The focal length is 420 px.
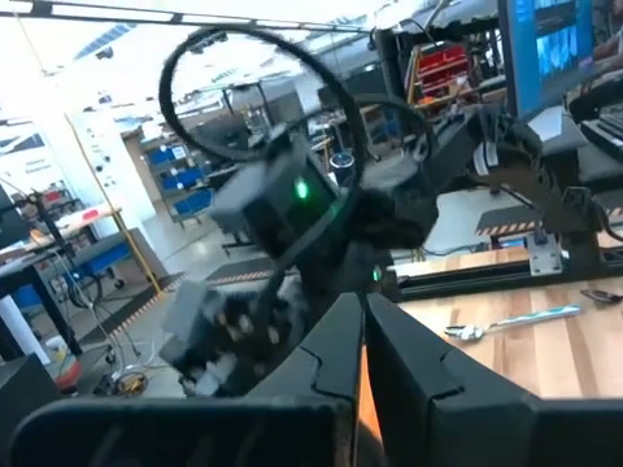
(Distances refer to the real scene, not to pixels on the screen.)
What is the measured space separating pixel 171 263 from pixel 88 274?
1417mm

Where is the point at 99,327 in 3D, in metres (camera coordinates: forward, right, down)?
(3.622, -1.810, 0.804)

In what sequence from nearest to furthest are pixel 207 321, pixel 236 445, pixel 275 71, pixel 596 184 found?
pixel 236 445 → pixel 207 321 → pixel 596 184 → pixel 275 71

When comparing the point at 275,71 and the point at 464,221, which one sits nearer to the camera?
the point at 464,221

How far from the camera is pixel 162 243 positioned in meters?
5.82

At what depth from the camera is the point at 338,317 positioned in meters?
0.09

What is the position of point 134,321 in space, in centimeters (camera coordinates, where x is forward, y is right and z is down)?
(396.0, -165.2, 81.9)

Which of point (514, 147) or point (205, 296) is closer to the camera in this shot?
point (205, 296)

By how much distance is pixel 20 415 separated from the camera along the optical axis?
2.08 meters

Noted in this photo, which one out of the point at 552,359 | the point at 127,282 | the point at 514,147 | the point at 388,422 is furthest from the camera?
the point at 127,282

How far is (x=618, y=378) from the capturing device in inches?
18.94

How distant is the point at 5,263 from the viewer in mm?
3154

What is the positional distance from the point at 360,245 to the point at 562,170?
0.79 meters

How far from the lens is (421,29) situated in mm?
1048

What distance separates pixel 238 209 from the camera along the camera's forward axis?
0.822ft

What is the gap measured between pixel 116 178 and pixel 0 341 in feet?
10.50

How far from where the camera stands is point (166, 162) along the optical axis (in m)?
6.18

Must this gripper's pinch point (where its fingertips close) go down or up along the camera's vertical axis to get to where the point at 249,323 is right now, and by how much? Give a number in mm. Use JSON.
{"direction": "down", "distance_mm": 30}

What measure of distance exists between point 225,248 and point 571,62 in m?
4.57

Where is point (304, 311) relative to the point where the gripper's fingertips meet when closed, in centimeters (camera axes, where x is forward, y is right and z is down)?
(15.1, -1.8, 2.8)

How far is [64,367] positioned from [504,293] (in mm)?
3209

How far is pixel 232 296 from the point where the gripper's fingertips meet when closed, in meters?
0.13

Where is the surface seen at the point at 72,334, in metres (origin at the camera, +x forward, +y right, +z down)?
(3.296, -1.858, 0.782)

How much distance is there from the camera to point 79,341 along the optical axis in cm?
355.6

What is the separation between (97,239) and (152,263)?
79.1cm

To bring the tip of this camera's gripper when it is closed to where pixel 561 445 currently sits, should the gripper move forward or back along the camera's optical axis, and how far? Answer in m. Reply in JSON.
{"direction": "back", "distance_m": 0.074}

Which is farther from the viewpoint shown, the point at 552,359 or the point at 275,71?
the point at 275,71
